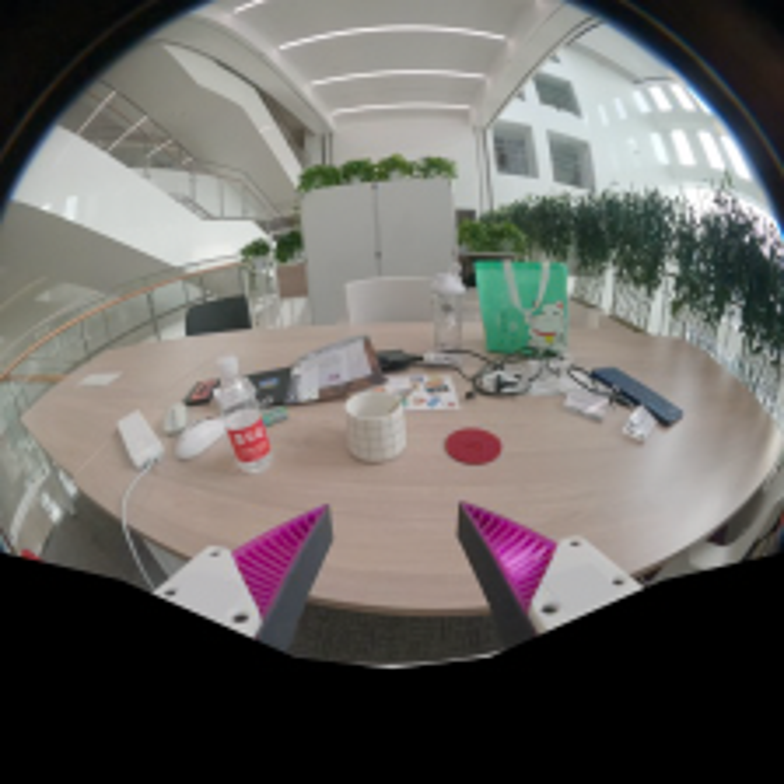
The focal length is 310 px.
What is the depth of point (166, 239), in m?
2.54
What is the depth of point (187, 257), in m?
3.03
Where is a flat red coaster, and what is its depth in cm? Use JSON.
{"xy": [474, 446], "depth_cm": 46.0}
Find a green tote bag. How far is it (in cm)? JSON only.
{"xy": [509, 306], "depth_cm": 74.0}
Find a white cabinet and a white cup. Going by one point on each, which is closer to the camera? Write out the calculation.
White cabinet: pixel (379, 239), depth ≈ 273.2 cm
White cup: pixel (376, 425), depth ≈ 41.1 cm
Compare the depths: 41.1 < 273.2
Closer to the camera: white cup
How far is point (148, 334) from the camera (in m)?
2.98
